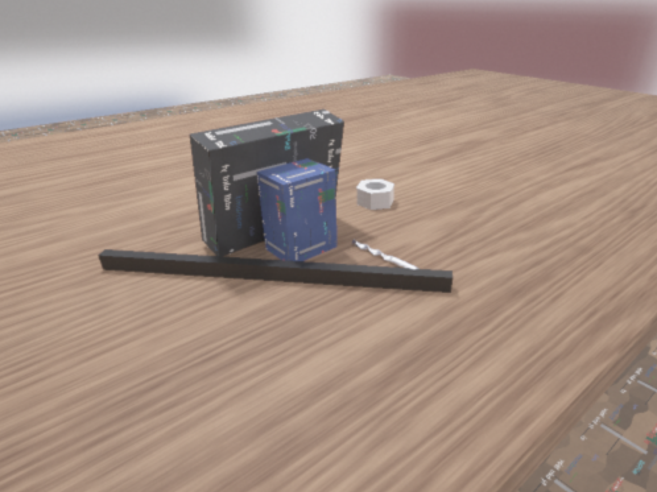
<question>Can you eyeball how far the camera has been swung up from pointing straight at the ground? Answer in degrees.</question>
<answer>61</answer>
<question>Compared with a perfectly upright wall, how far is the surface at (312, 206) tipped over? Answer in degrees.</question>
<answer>0</answer>
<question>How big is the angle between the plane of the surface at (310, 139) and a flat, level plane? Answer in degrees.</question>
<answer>79</answer>
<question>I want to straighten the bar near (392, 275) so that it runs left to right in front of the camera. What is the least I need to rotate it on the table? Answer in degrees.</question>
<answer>10</answer>
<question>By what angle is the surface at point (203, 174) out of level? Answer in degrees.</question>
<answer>90</answer>
